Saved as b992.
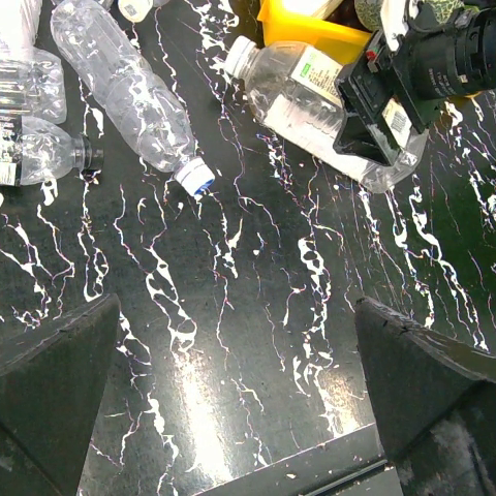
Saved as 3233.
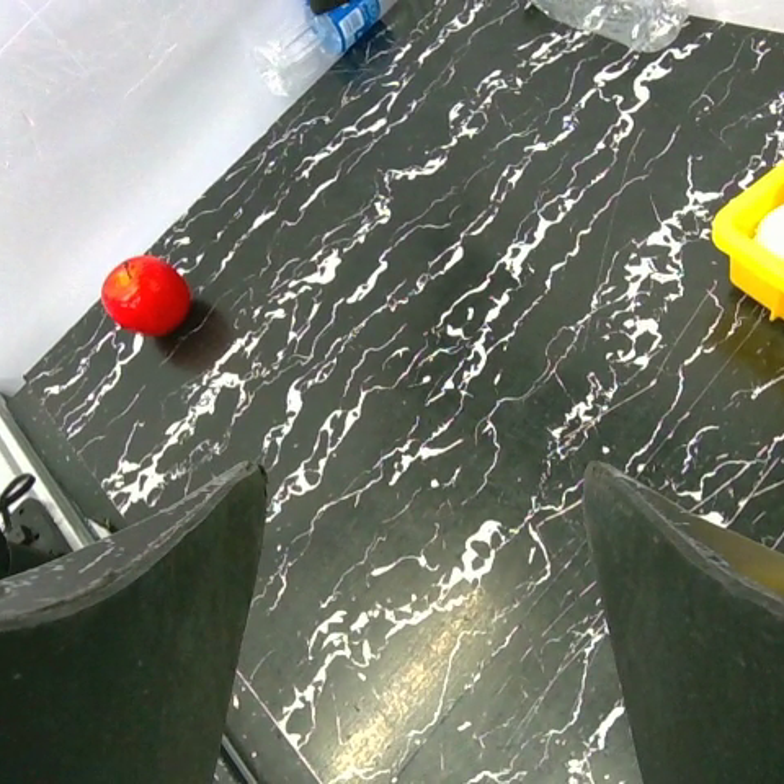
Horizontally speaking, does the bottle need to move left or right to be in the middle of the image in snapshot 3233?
Left.

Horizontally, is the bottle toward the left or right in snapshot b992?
Left.

